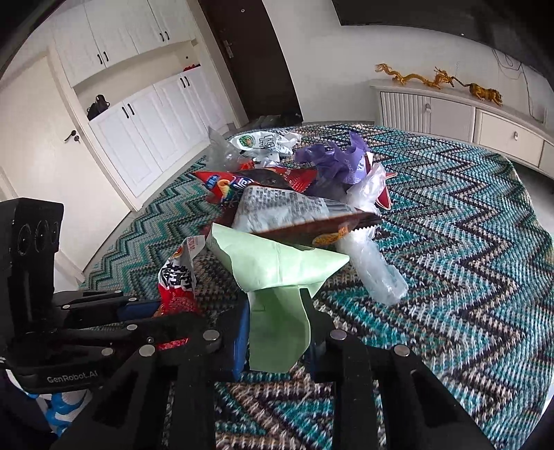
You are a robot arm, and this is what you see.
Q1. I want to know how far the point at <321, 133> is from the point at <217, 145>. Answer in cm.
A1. 21 cm

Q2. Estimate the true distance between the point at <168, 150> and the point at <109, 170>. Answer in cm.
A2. 64 cm

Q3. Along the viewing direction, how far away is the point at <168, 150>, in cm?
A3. 175 cm

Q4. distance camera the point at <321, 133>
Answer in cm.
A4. 31 cm

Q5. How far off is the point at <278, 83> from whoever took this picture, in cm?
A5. 179 cm

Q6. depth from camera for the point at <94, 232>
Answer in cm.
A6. 136 cm

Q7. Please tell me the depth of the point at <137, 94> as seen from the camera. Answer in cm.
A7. 126 cm

